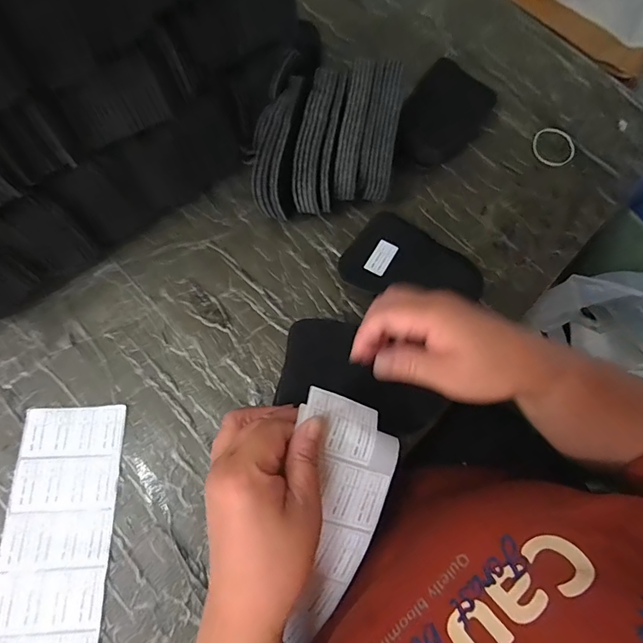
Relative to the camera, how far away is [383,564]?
1.009 ft

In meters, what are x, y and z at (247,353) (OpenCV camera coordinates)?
(-0.073, 0.031, 0.406)

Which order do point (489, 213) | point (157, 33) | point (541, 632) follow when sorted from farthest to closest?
point (489, 213), point (157, 33), point (541, 632)

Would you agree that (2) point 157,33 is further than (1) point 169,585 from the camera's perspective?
No

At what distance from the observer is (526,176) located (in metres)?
0.505

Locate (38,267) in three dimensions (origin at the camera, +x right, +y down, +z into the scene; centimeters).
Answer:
(-25.9, -5.0, 37.3)

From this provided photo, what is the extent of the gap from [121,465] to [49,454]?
0.061 m

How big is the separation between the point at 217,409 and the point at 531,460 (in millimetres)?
325

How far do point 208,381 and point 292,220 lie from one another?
7.79 inches

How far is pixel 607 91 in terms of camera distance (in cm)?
54.5

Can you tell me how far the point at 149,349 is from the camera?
39.8 cm

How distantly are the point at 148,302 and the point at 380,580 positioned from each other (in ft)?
1.046

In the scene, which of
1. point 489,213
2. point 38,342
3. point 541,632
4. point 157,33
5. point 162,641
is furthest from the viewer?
point 489,213

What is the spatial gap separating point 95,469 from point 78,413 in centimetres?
5.2

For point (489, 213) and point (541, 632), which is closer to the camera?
point (541, 632)

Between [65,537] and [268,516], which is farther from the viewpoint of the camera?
[65,537]

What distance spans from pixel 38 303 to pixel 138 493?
0.210 meters

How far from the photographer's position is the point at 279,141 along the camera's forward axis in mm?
390

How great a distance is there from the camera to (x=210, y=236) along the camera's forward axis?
44.1 centimetres

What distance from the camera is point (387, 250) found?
422mm

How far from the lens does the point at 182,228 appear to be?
440mm

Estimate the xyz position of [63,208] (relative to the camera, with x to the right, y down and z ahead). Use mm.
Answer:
(-222, -97, 349)

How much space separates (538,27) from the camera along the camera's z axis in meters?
0.572
